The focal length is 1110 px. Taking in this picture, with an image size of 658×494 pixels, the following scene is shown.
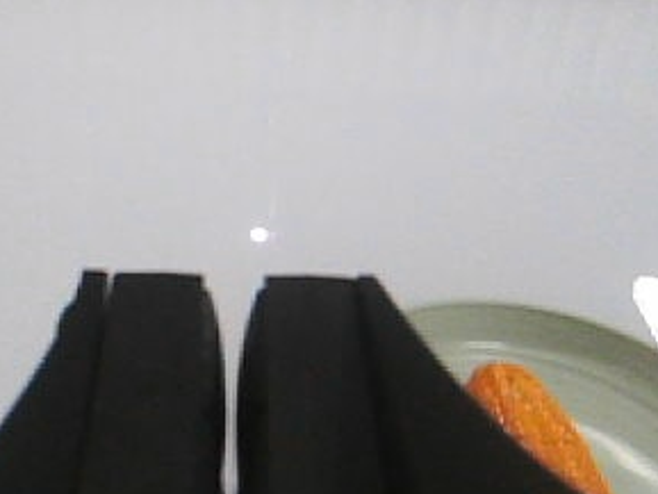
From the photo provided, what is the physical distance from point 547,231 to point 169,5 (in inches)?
13.27

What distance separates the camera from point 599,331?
515 mm

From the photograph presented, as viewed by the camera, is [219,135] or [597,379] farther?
[219,135]

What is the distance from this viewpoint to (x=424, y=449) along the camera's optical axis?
8.3 centimetres

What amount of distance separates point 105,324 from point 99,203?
0.502 metres

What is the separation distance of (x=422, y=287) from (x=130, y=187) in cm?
16.7

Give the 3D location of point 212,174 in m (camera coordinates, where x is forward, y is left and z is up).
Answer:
(0.629, 0.065, 0.041)

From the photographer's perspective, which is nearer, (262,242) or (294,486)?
(294,486)

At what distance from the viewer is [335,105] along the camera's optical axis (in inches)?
28.05

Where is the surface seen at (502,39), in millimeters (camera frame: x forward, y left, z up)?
(824, -128, 152)

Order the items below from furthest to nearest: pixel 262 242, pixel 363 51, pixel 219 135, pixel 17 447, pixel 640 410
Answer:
pixel 363 51
pixel 219 135
pixel 262 242
pixel 640 410
pixel 17 447

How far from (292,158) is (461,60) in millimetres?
194

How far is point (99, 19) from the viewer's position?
76.9 cm

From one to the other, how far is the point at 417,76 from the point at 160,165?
21.5 cm

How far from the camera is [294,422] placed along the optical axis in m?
0.092

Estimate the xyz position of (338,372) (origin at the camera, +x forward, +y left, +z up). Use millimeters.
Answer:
(99, -1, -11)

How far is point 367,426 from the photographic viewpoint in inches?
3.67

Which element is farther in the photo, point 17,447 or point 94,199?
point 94,199

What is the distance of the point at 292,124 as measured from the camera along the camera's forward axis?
684mm

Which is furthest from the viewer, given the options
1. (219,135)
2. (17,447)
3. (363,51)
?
(363,51)

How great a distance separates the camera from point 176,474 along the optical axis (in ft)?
0.276

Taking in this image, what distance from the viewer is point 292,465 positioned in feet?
0.289
